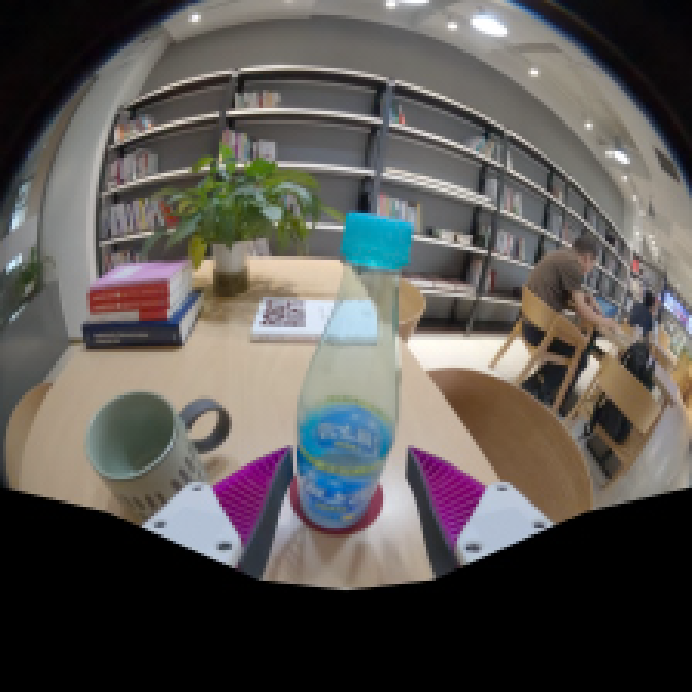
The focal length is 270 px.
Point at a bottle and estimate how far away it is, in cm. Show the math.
Location: (350, 393)
Opposite edges: (310, 369), (396, 376)
Span in pixels = √((396 - 310)² + (376 - 369)²) = 86 px
True span ≈ 4.4 cm
Distance = focal length × true span / span in pixels = 270 × 4.4 / 86 = 13.8 cm
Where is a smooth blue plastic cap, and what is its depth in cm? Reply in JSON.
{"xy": [369, 242], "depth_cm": 10.2}
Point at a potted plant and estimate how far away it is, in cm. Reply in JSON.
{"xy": [233, 205], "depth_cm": 43.2}
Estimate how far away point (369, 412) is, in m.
0.130
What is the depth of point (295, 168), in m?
1.454
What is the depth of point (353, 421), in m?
0.130
